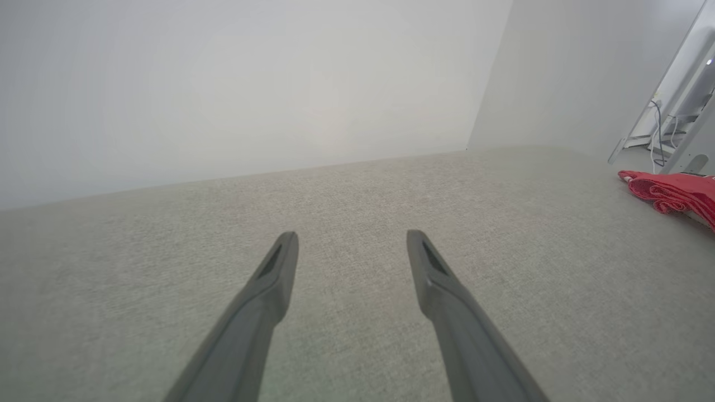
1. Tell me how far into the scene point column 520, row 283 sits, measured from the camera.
Estimated at 197 mm.
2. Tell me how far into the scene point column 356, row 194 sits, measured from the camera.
Estimated at 291 mm.
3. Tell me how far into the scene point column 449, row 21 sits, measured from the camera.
Estimated at 512 mm.
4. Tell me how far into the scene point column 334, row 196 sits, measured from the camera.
Estimated at 286 mm.
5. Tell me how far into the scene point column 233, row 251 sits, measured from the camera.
Estimated at 211 mm.
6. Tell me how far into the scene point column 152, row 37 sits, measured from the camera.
Estimated at 345 mm.
